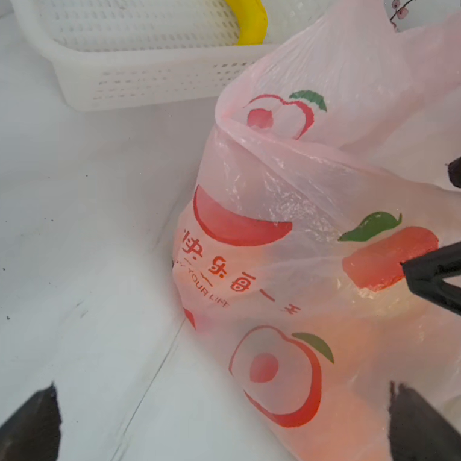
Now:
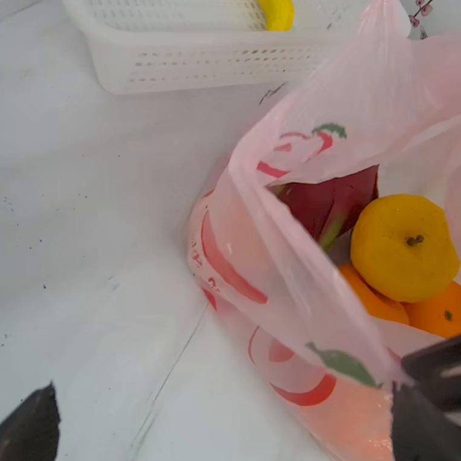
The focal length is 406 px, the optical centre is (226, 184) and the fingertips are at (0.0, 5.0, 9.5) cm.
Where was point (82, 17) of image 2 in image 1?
[37, 38]
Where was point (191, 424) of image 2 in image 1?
[165, 453]
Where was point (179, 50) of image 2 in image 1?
[143, 69]
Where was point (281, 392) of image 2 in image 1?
[263, 411]
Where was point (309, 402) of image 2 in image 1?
[292, 423]
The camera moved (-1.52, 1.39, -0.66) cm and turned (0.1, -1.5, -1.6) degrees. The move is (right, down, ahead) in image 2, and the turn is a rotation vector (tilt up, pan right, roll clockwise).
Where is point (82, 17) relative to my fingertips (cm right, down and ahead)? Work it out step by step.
Match in image 1: (37, 38)
Lens distortion: small
With the camera's turn undone = (37, 38) rotated by (-0.1, 1.5, 1.6) degrees = (54, 35)
Disparity in x = 54 - 82 = -28 px
Pixels from centre = 54 - 226 = -172 px
Depth = (focal length * move right - pixels from centre * move ahead) / disparity = (406 * (-1.52) - (-172) * (-0.66)) / (-28) = (-617.12 - 113.52) / (-28) = -730.64 / (-28) = 26.1 cm
Right of the camera ≈ -9.3 cm
Down from the camera ≈ -10.1 cm
Offset = (right, down, depth) - fingertips = (-9.3, -10.1, 26.1) - (0.0, 5.0, 9.5) = (-9.3, -15.1, 16.6) cm
Would closing now pinch that exact spot? no
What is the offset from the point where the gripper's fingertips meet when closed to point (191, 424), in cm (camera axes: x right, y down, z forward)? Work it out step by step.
Match in image 1: (165, 453)
Lens distortion: small
With the camera's turn undone = (165, 453) rotated by (-0.1, 1.5, 1.6) degrees = (168, 451)
Disparity in y = 451 - 424 = 27 px
Pixels from centre = 451 - 184 = 267 px
Depth = (focal length * move down - pixels from centre * move ahead) / disparity = (406 * 1.39 - 267 * (-0.66)) / 27 = (564.34 - (-176.22)) / 27 = 740.56 / 27 = 27.4 cm
Right of the camera ≈ -2.4 cm
Down from the camera ≈ 15.2 cm
Offset = (right, down, depth) - fingertips = (-2.4, 15.2, 27.4) - (0.0, 5.0, 9.5) = (-2.4, 10.2, 17.9) cm
Would closing now pinch that exact spot? no
